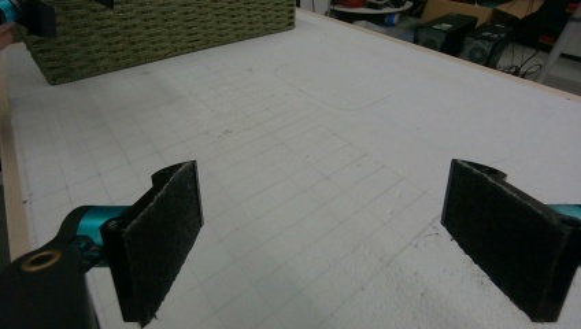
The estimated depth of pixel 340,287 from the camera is 16.9 cm.
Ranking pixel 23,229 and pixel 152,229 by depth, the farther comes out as pixel 23,229.
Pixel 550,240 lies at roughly 6.2 cm from the camera.
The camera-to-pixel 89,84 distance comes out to 36.6 cm.
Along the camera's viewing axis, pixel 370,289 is 16.8 cm out.
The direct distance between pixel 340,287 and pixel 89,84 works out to 37.9 cm.
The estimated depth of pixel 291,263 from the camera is 18.1 cm.
